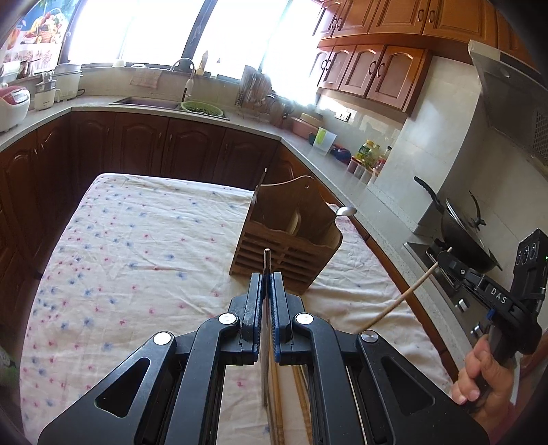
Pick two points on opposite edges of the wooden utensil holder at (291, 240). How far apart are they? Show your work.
Real size ≈ 14.7 cm
Opposite edges: (245, 217), (339, 247)
Size in the image = √((339 - 245)² + (247 - 217)²) = 99 px
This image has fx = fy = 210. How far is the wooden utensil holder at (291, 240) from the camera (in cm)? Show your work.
Depth = focal length × real size / size in the image = 210 × 14.7 / 99 = 31.2 cm
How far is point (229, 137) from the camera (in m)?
1.217
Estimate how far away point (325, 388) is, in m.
0.042
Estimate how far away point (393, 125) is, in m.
1.075
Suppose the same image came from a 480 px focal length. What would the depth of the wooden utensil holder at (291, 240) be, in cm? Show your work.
Depth = focal length × real size / size in the image = 480 × 14.7 / 99 = 71.3 cm
